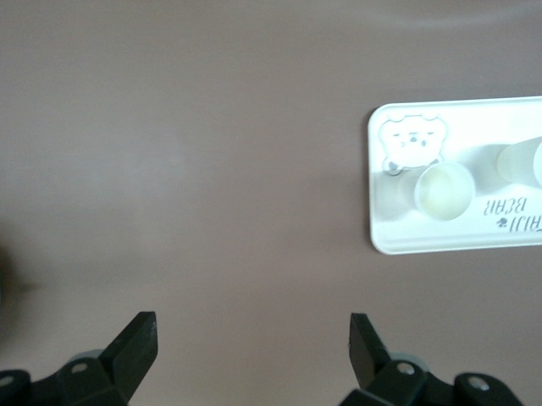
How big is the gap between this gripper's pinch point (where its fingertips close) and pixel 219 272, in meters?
0.346

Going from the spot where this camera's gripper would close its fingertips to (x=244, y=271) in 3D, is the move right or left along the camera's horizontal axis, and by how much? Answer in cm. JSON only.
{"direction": "left", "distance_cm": 3.4}

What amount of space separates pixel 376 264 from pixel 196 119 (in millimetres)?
346

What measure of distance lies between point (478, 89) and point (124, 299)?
0.619 meters

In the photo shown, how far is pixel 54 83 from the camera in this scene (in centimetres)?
46.6

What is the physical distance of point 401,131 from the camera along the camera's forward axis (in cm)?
48.1

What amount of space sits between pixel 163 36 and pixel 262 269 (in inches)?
14.44

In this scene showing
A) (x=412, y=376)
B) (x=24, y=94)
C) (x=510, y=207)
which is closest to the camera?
(x=412, y=376)

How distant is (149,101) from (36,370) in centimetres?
45.5

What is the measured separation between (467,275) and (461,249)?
0.139ft

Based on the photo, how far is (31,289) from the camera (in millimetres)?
498

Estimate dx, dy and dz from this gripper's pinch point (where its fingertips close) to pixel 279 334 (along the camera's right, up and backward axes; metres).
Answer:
(0.019, -0.138, -0.349)

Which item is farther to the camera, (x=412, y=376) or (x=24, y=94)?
(x=24, y=94)

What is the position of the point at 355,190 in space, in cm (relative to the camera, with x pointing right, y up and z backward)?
(12.2, 2.4, -49.2)

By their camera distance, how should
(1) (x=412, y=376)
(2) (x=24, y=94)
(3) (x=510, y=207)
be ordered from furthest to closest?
(3) (x=510, y=207), (2) (x=24, y=94), (1) (x=412, y=376)

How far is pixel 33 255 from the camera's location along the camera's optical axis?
0.492 m

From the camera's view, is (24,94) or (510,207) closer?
(24,94)

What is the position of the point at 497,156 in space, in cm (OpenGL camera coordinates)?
(33.7, 7.5, -49.0)

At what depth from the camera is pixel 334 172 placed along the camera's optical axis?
488 millimetres

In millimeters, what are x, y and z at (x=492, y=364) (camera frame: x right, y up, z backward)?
(354, -256, -526)

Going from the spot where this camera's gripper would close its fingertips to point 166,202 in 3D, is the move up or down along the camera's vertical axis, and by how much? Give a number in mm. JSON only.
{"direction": "up", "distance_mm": 68}

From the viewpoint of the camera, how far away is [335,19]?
1.522ft

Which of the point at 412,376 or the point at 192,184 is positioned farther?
the point at 192,184

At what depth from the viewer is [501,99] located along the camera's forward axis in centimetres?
46.8

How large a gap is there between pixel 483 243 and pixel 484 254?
1.8 centimetres

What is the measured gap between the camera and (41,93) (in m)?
0.467

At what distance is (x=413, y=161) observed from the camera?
1.600 ft
